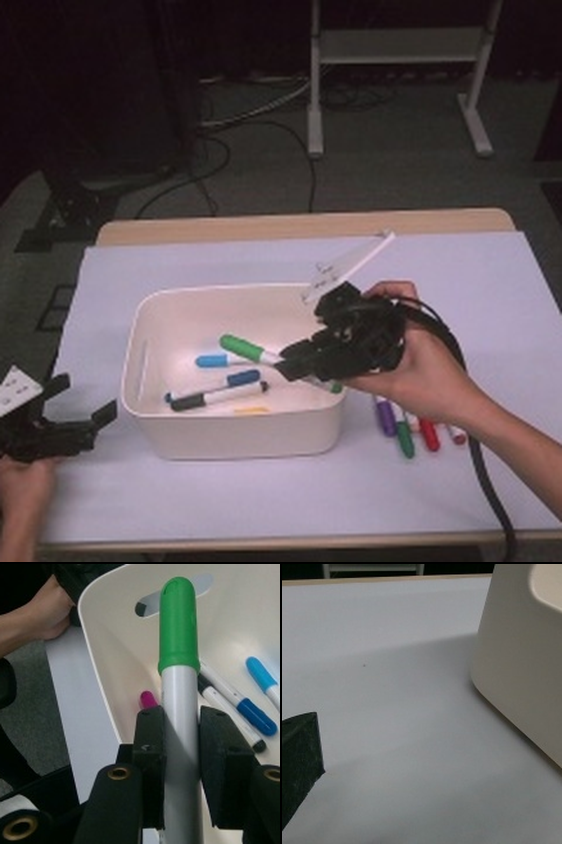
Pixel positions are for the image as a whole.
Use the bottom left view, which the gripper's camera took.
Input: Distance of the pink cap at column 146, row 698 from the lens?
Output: 32.4 centimetres
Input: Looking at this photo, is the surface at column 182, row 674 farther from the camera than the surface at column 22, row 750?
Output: Nope
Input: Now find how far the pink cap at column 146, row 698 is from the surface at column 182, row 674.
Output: 21.1 centimetres
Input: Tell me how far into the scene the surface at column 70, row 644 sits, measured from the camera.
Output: 42.1 centimetres
